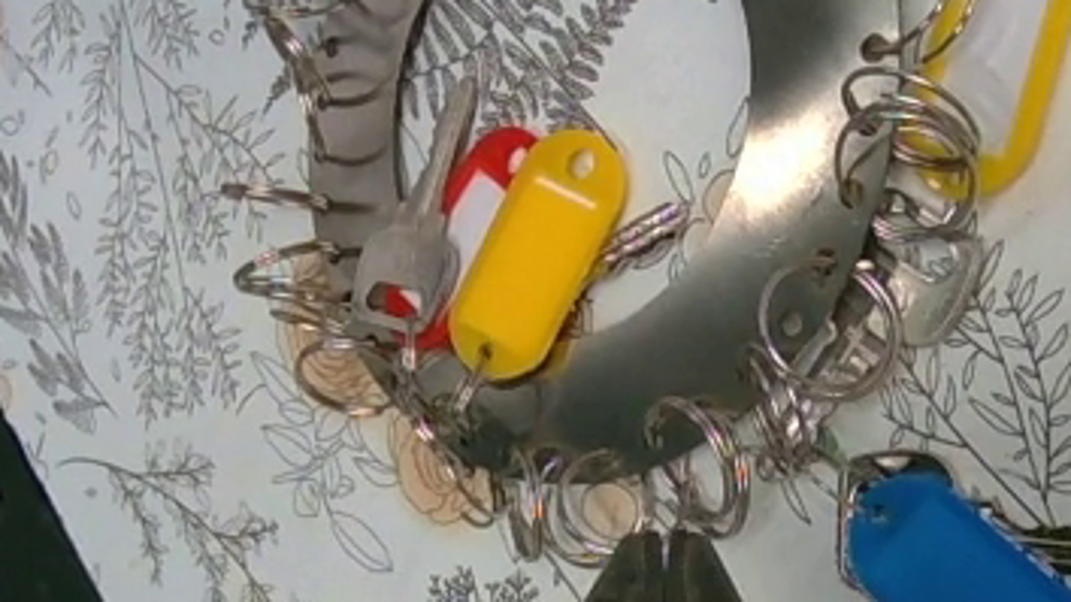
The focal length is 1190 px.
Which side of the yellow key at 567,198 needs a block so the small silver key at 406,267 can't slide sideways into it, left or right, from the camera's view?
left
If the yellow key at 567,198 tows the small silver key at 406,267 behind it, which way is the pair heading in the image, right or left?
right
